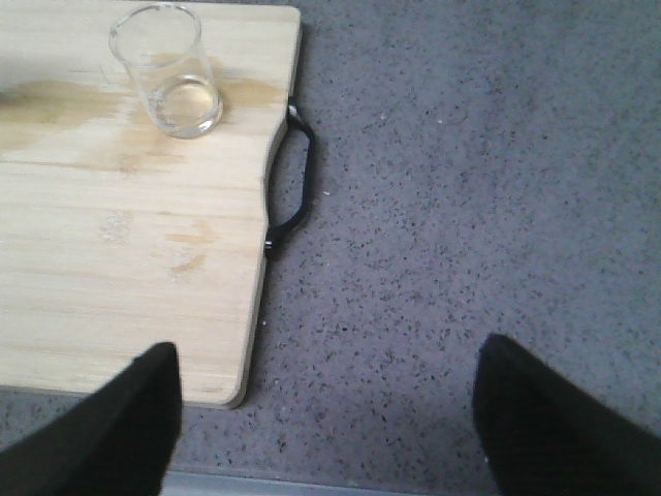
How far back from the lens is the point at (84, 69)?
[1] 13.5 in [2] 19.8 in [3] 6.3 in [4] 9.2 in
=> 1
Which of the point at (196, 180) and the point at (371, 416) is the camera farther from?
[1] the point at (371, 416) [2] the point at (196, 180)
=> 2
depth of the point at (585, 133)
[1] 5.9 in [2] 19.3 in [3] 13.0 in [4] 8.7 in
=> 3
